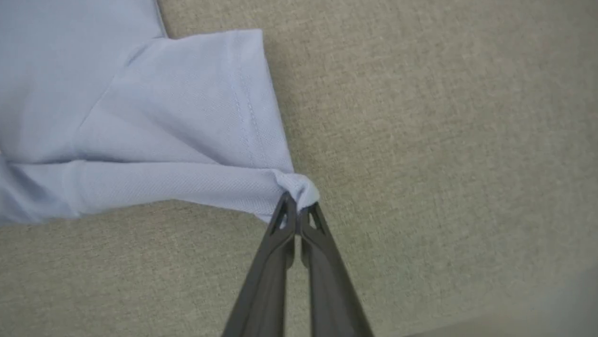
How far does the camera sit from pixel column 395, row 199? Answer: It's about 139 millimetres away.
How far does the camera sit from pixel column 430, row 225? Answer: It's about 137 millimetres away.
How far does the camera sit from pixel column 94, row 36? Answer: It's about 144 millimetres away.
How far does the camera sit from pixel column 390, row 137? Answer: It's about 141 millimetres away.
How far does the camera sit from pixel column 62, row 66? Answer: It's about 145 millimetres away.
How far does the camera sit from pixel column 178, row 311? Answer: It's about 143 millimetres away.
